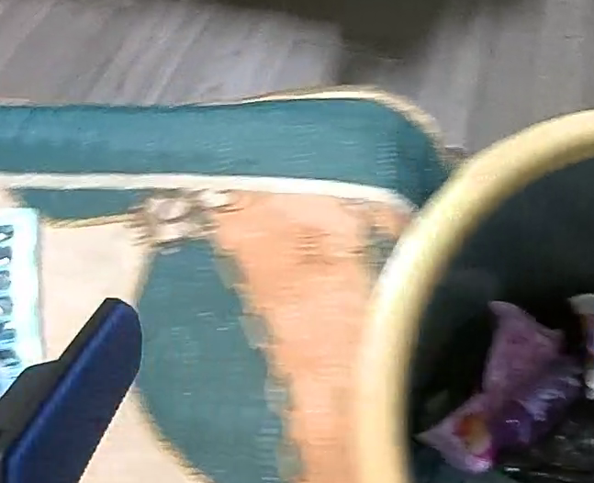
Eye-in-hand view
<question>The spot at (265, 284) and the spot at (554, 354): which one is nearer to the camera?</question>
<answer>The spot at (265, 284).</answer>
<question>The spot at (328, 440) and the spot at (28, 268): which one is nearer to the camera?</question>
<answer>The spot at (328, 440).</answer>
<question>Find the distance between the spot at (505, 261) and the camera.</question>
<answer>282 millimetres.</answer>
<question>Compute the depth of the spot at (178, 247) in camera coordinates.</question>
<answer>251 millimetres.</answer>
